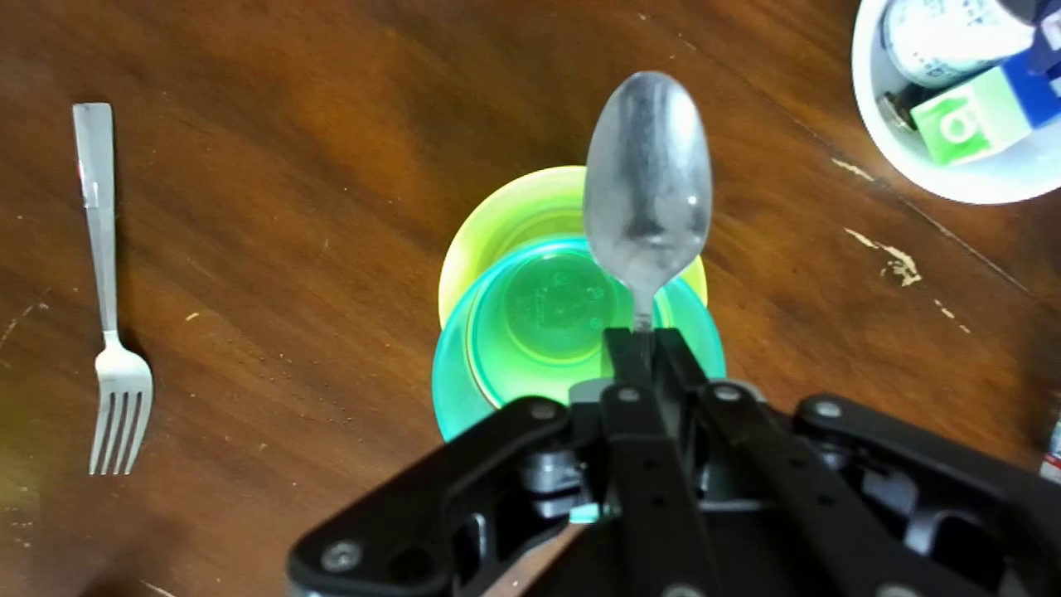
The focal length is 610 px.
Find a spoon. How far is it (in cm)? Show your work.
Position in the image: (649, 177)
Endpoints: (648, 71), (648, 327)
Size in the image = 327 - 71 = 256 px
True size ≈ 6.9 cm
Distance = focal length × true size / size in the image = 610 × 6.9 / 256 = 16.4 cm
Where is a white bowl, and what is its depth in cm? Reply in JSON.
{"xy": [966, 186], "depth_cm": 28.0}
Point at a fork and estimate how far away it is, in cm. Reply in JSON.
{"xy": [104, 265], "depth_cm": 31.0}
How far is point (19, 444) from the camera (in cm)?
32.6
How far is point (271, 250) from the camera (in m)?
0.312
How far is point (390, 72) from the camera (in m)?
0.300
